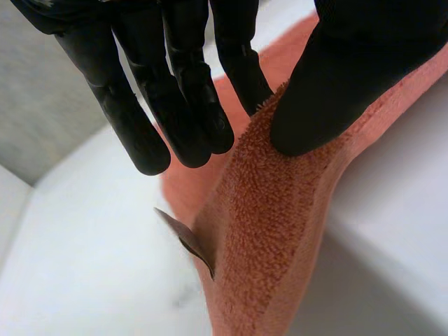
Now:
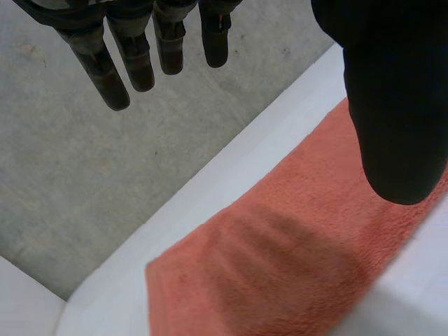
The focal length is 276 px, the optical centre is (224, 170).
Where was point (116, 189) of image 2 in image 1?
[79, 88]
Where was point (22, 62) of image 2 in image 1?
out of view
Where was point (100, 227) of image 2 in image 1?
[63, 124]
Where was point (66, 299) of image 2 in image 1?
[31, 185]
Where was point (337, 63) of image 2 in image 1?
out of view
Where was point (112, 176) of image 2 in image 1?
[74, 75]
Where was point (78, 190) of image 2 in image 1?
[38, 85]
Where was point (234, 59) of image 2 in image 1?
out of view
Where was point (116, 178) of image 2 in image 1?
[78, 77]
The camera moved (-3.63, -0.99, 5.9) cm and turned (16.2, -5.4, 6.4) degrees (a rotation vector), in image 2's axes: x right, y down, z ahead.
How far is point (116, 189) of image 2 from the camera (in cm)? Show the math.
Match in image 1: (79, 88)
Lens distortion: small
Corrected for the turn = (79, 88) rotated by (-16.2, 5.4, -6.4) degrees = (112, 184)
Parallax in y = 184 - 189 = -5 px, too small to triangulate
Depth by eye ~ 60.5 cm
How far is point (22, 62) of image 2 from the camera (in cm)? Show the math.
Match in image 1: out of view, so can't triangulate
Depth by eye ~ 52.2 cm
